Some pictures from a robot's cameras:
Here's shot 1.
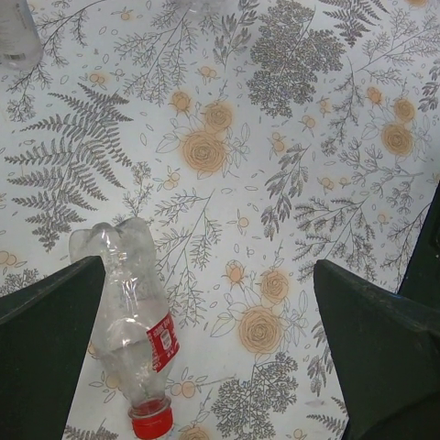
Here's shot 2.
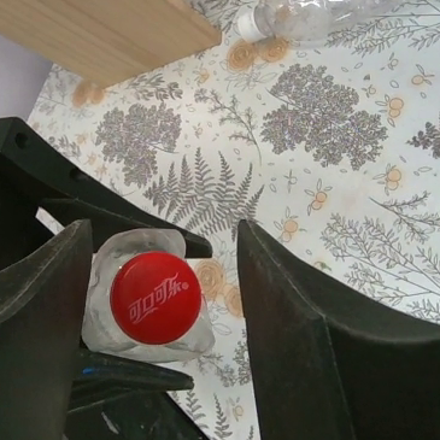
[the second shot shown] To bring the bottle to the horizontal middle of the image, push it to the right.
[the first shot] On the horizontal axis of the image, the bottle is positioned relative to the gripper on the left.
